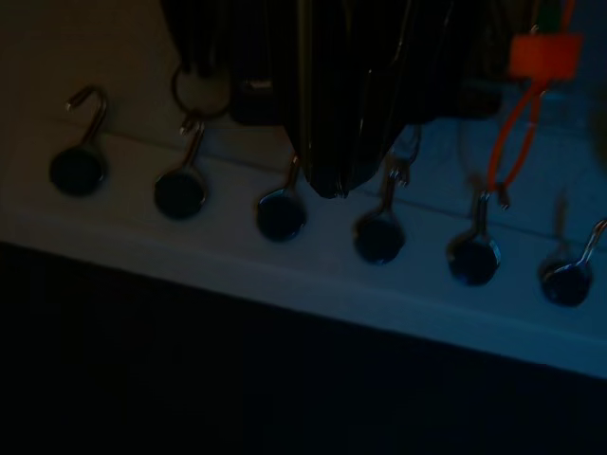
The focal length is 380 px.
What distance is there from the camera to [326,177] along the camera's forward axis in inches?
3.63

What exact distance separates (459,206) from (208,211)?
0.346ft

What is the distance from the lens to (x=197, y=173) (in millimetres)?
156

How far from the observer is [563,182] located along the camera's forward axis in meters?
0.158

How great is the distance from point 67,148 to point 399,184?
0.140 m

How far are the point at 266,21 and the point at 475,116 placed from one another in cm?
10.8

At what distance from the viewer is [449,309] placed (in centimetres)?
16.0

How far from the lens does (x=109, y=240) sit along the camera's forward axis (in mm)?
159

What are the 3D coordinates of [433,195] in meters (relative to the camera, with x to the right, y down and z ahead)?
(0.055, -0.016, 0.158)

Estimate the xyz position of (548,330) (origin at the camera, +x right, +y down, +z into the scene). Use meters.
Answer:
(0.106, 0.041, 0.160)

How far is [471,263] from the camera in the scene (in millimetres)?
158

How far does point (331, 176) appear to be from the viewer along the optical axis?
9.2 cm

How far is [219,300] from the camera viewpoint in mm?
163

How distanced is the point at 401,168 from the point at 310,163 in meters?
0.082

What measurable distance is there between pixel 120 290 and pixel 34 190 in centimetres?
5.5

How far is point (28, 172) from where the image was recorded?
0.515ft

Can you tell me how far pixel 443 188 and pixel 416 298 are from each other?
0.157 feet

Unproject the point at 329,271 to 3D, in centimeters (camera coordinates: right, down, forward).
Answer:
(1.1, 1.6, 15.9)
